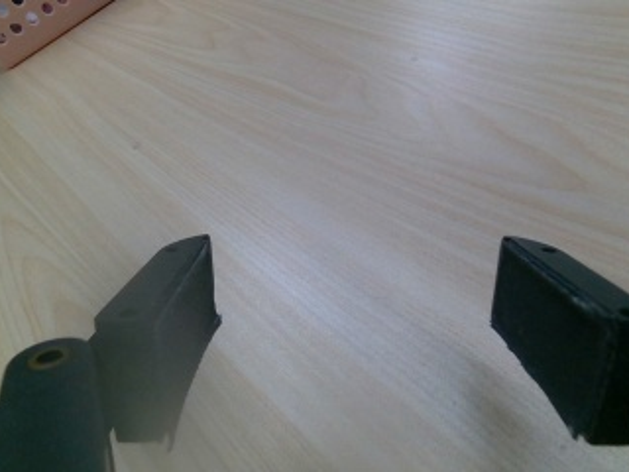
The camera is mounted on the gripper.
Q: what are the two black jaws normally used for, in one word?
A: gripping
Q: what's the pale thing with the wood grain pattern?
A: a table top or similar surface
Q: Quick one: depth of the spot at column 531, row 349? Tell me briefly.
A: 8.6 cm from the camera.
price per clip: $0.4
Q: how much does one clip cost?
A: $0.4 per clip
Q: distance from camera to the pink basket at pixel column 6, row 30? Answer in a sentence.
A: The camera is 34.6 cm from the pink basket at pixel column 6, row 30.
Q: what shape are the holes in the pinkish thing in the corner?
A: the holes look round.
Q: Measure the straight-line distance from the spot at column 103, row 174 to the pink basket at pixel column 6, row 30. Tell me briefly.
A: Somewhere around 21.5 cm.
